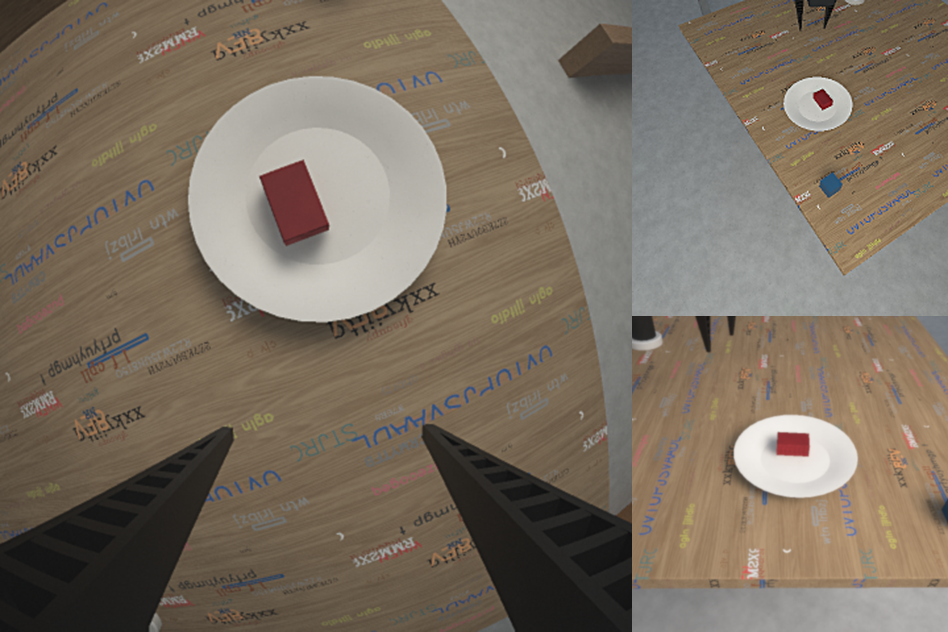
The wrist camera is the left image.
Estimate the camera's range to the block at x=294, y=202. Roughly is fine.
approximately 0.27 m

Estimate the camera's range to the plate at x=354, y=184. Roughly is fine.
approximately 0.30 m

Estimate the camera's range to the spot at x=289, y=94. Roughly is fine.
approximately 0.28 m

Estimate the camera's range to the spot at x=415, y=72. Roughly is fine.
approximately 0.29 m

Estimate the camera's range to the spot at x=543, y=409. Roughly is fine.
approximately 0.32 m

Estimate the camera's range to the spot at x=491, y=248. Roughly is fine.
approximately 0.30 m

